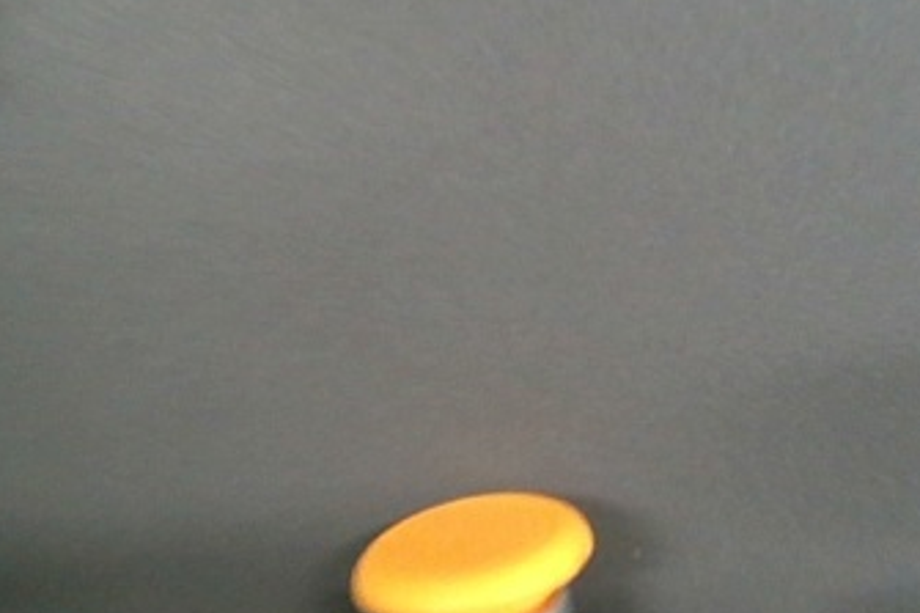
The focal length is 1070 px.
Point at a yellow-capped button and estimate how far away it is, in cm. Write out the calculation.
Position in the image: (470, 567)
Edge pixels: (358, 564), (583, 564)
Size in the image = 583 - 358 = 225 px
Physical size ≈ 4.0 cm
Distance from the camera = focal length * physical size / size in the image = 1070 * 4.0 / 225 = 19.0 cm
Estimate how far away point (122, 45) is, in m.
0.19
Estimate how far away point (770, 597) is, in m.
0.19
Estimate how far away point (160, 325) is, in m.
0.20
